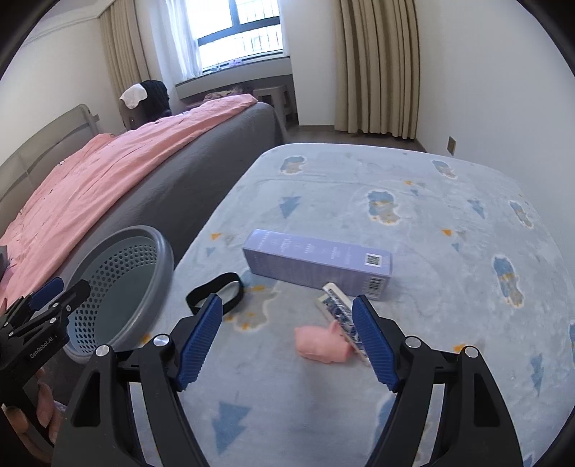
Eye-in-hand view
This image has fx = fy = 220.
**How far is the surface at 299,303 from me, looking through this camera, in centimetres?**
22.1 cm.

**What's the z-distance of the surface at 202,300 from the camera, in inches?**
9.3 in.

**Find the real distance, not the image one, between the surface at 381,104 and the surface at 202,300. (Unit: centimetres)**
185.8 cm.

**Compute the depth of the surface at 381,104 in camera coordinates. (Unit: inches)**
55.5 in.

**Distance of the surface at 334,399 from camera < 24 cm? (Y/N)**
Y.

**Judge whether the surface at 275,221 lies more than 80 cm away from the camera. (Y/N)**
N.

